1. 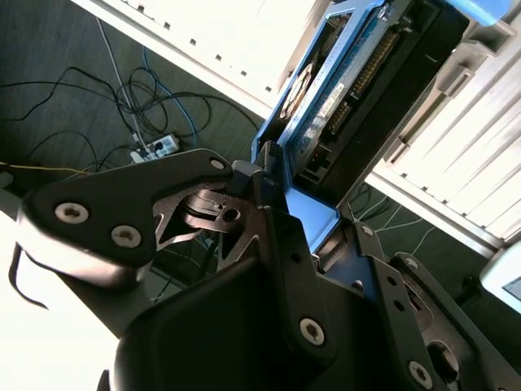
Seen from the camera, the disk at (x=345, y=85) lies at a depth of 12.8 cm.
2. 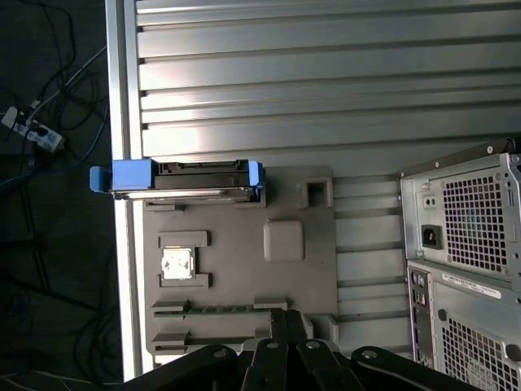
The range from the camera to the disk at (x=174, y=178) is 22.1 cm.
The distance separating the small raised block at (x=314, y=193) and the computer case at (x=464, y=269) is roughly 15.9 cm.
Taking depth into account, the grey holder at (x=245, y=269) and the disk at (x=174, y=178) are 17.7 cm apart.
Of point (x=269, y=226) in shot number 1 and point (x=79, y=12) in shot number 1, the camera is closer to point (x=269, y=226) in shot number 1.
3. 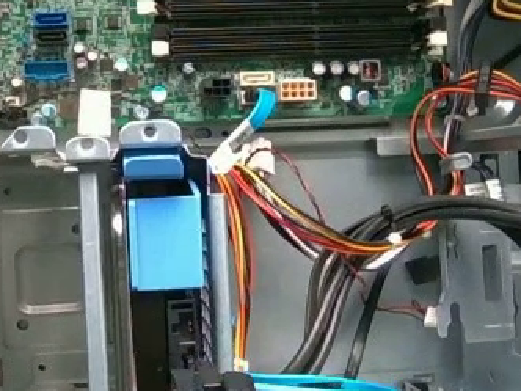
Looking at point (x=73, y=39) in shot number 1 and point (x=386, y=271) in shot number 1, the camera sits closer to point (x=386, y=271) in shot number 1.
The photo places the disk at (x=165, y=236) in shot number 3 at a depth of 17.8 cm.
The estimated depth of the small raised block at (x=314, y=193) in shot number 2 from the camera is 35.7 cm.
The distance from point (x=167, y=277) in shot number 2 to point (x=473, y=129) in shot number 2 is 39.3 cm.
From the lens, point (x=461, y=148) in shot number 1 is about 45.2 cm away.
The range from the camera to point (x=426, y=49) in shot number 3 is 34.0 cm.
